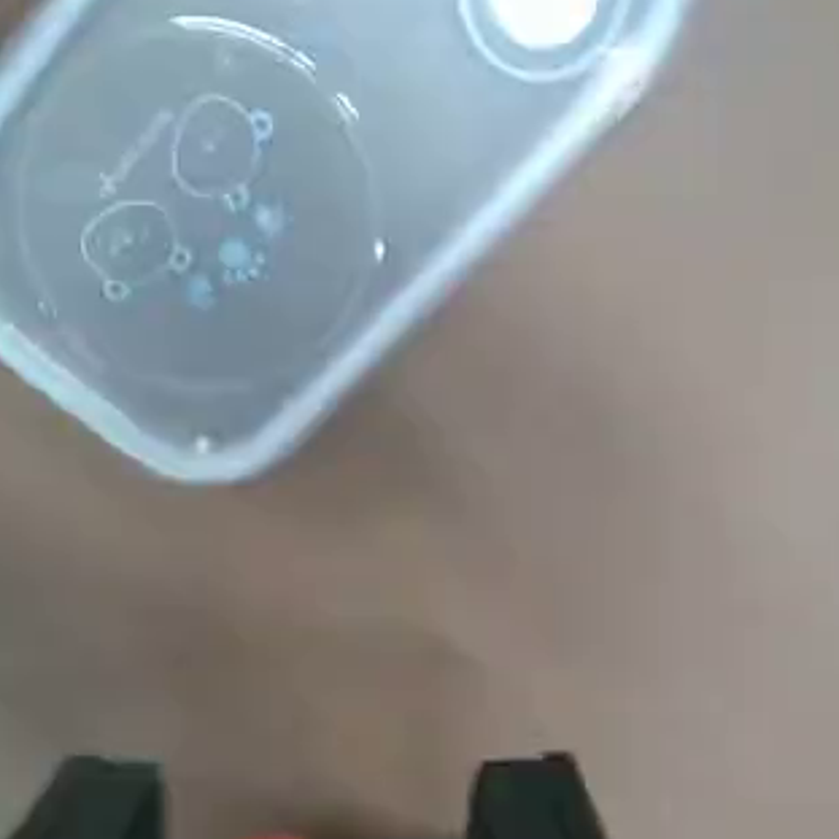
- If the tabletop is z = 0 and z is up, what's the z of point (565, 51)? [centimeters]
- about 0.0 centimeters
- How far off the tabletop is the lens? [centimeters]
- about 26.7 centimeters
